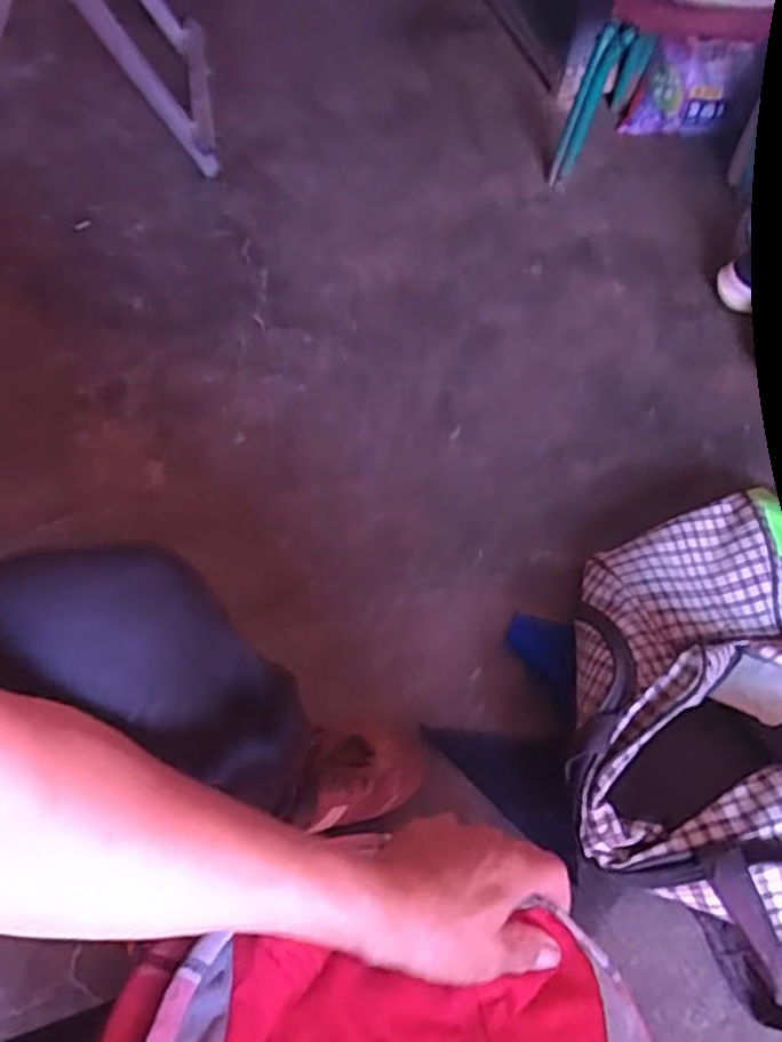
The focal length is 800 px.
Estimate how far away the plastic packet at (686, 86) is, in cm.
121.2
